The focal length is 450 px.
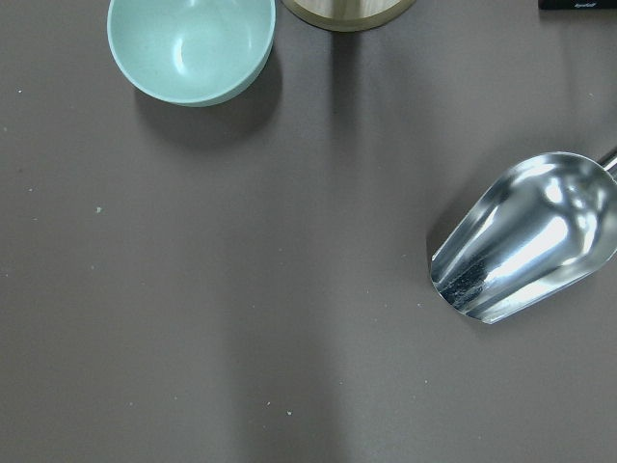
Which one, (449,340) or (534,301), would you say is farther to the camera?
(449,340)

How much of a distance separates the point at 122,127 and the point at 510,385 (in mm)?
401

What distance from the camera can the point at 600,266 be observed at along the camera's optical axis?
327 mm

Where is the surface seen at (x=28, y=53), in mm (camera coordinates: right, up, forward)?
(-265, 166, 418)

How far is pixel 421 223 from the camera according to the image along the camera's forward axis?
376 mm

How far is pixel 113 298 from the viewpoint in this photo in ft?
1.303

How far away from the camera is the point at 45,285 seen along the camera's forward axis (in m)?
0.404

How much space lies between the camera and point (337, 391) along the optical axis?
375mm

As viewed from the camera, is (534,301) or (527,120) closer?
(534,301)

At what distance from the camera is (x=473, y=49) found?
38.0 cm

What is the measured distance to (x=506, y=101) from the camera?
0.375m

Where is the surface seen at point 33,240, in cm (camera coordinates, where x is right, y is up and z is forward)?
(-25.3, -1.0, 40.7)

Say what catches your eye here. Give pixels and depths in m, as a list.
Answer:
- metal scoop (525, 236): 0.347 m

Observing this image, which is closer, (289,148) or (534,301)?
(534,301)

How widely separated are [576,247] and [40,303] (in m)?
0.455

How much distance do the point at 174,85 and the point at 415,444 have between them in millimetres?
363

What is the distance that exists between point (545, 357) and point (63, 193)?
44.0 centimetres

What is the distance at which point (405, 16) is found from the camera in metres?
0.387
